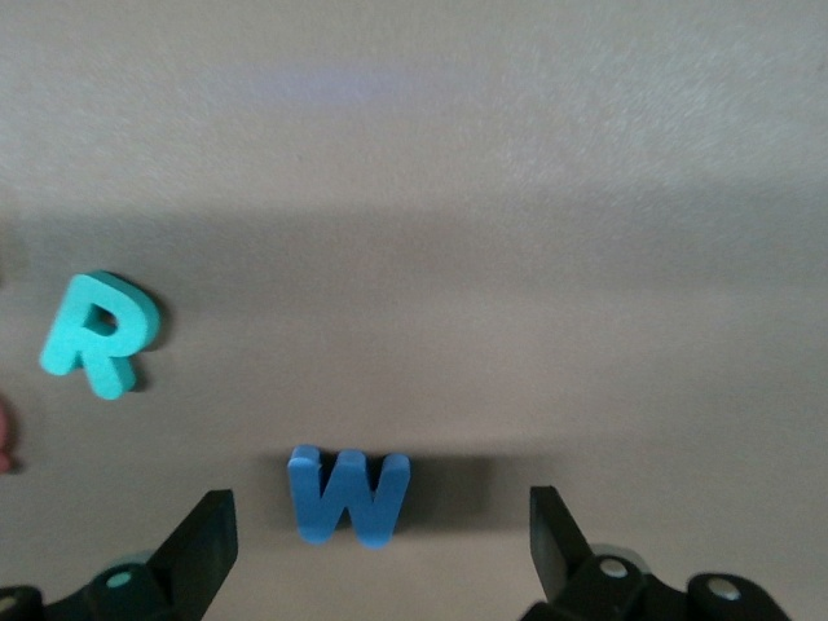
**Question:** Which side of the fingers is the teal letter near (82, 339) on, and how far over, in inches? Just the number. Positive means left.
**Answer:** 3.4

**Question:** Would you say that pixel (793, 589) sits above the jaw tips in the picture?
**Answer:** no

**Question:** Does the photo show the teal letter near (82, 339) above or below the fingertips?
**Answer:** above

